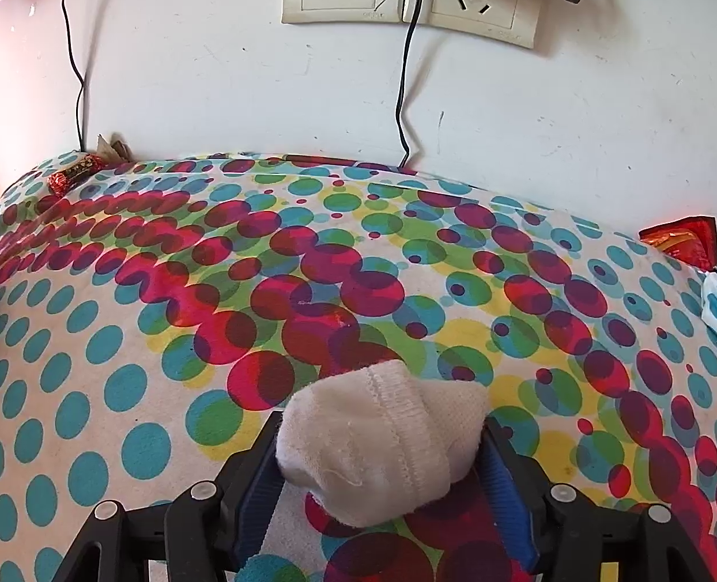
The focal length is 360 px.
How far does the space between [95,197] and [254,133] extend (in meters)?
0.160

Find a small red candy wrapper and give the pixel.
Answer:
(74,172)

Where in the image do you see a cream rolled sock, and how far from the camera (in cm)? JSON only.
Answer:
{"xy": [379, 442], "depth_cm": 8.3}

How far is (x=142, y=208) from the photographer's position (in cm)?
23.0

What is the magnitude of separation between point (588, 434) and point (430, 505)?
0.239ft

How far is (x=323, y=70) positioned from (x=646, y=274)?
0.268 metres

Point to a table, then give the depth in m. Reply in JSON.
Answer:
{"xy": [114, 379], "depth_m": 0.130}

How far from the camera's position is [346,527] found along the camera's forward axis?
0.094 m

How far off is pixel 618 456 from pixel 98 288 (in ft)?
0.921

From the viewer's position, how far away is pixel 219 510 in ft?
0.214

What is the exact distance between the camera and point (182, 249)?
19.1cm

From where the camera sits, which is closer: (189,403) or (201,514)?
(201,514)

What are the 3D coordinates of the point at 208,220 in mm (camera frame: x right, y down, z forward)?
(-96, -47, 212)

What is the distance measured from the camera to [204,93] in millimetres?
246

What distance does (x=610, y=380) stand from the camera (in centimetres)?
13.1

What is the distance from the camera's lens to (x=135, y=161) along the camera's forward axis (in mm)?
310

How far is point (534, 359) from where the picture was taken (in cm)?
14.0

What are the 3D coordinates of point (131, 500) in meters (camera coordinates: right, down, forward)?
(-0.087, 0.073, 0.094)

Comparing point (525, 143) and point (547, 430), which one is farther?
point (525, 143)

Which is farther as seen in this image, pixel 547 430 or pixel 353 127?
pixel 353 127
